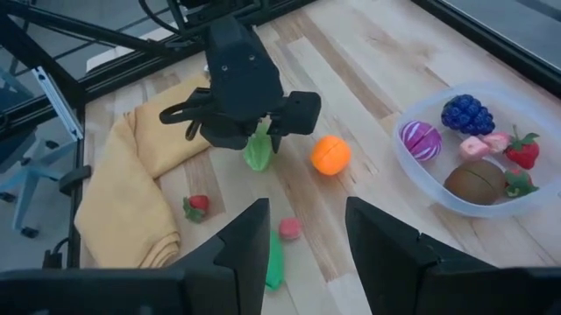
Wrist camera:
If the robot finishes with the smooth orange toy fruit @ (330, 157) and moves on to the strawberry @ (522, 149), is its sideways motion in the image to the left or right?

right

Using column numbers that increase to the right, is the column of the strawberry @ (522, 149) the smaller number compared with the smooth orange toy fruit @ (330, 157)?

no

